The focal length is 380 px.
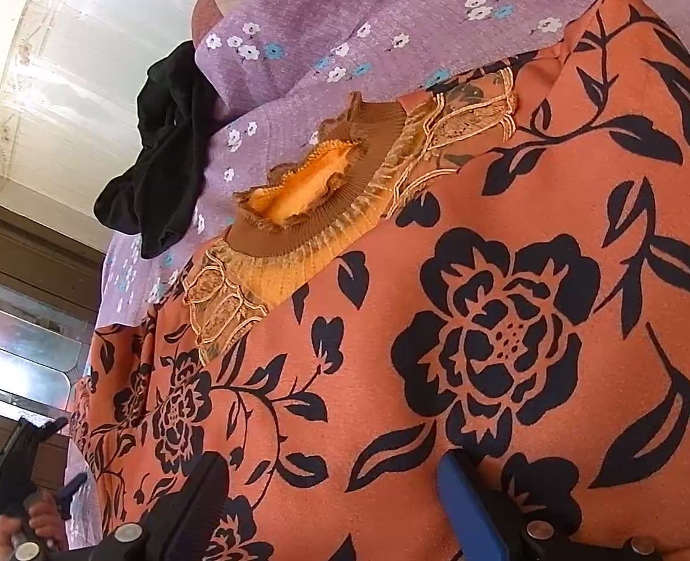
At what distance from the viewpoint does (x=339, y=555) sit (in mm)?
112

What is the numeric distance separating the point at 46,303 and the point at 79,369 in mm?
230

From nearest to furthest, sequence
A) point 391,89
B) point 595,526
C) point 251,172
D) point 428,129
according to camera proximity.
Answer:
1. point 595,526
2. point 428,129
3. point 391,89
4. point 251,172

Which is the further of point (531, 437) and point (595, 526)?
point (531, 437)

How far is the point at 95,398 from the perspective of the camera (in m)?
0.297

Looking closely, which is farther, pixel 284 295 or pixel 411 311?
pixel 284 295

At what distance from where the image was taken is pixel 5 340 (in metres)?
0.739

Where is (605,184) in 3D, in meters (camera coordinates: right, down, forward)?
(0.096, -0.041, 0.114)

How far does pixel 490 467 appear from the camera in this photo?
0.343 ft

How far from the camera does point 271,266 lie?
0.829 ft

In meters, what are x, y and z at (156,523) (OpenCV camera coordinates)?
(-0.045, 0.055, 0.067)

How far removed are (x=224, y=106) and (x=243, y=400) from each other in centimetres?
44.6

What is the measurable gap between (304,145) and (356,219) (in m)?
0.138

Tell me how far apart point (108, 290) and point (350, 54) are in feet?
1.975

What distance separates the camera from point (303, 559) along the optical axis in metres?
0.118

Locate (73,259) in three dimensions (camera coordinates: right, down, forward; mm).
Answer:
(-856, -111, 987)

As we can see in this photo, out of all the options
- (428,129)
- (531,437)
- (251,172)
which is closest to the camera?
(531,437)

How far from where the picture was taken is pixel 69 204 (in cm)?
100.3

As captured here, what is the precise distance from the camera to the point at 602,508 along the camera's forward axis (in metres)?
0.073

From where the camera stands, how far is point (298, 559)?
119 millimetres

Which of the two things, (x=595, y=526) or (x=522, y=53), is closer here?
(x=595, y=526)

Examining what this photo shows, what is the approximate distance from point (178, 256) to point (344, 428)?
345 millimetres

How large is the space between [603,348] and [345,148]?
21.1cm
